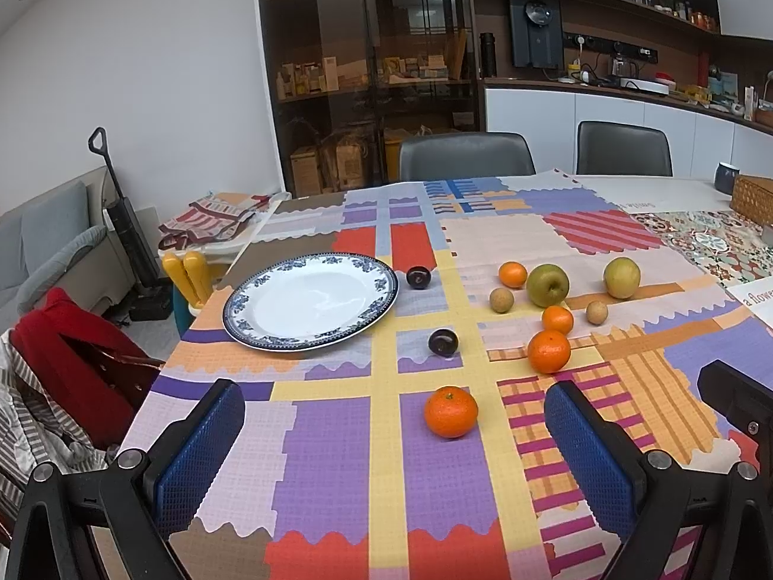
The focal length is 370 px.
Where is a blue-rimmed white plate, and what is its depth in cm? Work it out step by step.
Position in the image: (317, 300)
Edge pixels: (224, 323), (396, 280)
Apparent span = √((396 − 224)² + (323 − 280)²) = 177 px
Actual span ≈ 21.6 cm
Depth = focal length × actual span ÷ apparent span = 370 × 21.6 ÷ 177 = 45.2 cm
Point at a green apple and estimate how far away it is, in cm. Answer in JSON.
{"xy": [548, 284], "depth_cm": 37.2}
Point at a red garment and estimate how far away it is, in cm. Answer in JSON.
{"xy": [103, 413], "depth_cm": 39.9}
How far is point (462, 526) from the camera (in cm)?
19.7
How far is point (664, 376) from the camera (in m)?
0.272
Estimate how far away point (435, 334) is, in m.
0.341
